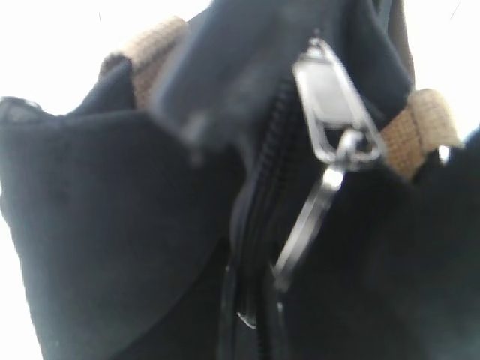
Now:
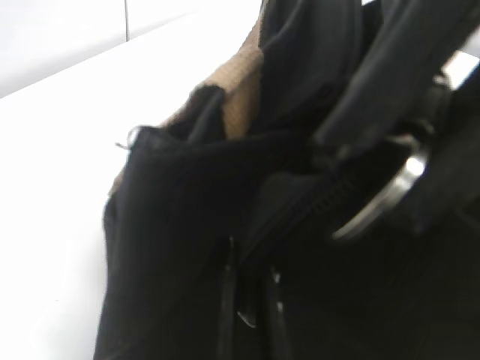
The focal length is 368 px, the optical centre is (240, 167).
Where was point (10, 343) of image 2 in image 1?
out of view
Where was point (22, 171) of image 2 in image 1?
out of view
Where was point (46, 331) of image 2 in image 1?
[10, 340]
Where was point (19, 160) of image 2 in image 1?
out of view
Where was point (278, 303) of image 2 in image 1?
on the gripper
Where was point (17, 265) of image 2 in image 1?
out of view
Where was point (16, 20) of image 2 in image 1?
out of view
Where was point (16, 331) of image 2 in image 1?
out of view
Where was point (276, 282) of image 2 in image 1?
on the gripper
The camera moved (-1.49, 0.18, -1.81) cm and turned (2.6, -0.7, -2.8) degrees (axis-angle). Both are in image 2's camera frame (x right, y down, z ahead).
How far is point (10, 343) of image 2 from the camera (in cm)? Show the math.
Same point in image 1: out of view, so can't triangulate
Depth ≈ 21.6 cm
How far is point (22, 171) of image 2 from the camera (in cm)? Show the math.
Same point in image 1: out of view, so can't triangulate
Depth ≈ 29.9 cm
